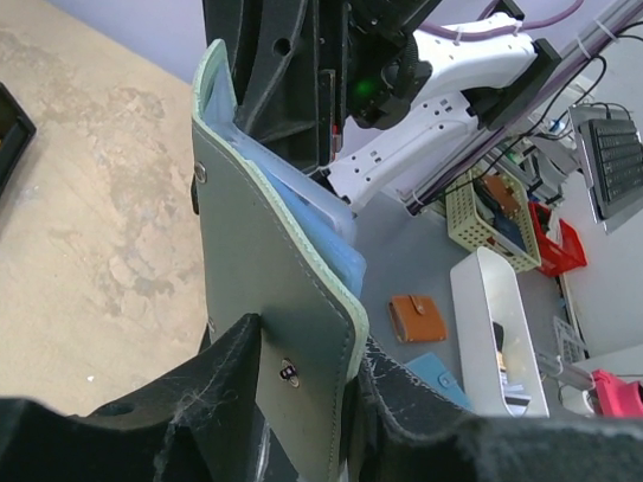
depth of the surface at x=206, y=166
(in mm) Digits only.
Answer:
142
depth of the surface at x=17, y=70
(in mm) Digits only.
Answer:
618
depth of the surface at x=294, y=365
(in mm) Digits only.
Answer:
131
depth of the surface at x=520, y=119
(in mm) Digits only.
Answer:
786
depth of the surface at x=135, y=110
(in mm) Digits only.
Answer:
698
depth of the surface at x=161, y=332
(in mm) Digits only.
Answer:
531
